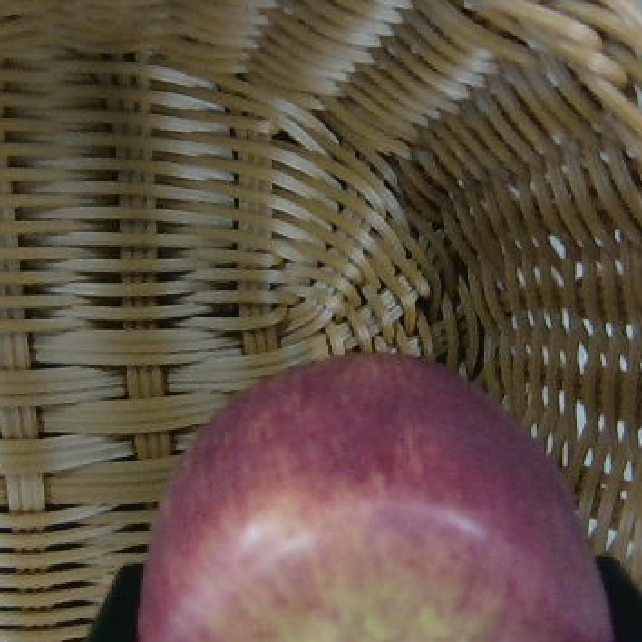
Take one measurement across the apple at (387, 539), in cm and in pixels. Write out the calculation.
Physical size ≈ 7.4 cm
Opposite edges: (153, 539), (584, 539)
Apparent size = 584 - 153 = 431 px
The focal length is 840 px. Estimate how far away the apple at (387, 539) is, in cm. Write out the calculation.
Depth = focal length * physical size / apparent size = 840 * 7.4 / 431 = 14.4 cm
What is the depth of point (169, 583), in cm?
13.6
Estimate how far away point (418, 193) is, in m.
0.214
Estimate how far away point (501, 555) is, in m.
0.133
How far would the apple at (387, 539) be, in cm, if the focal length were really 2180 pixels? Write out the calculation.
Depth = focal length * physical size / apparent size = 2180 * 7.4 / 431 = 37.4 cm
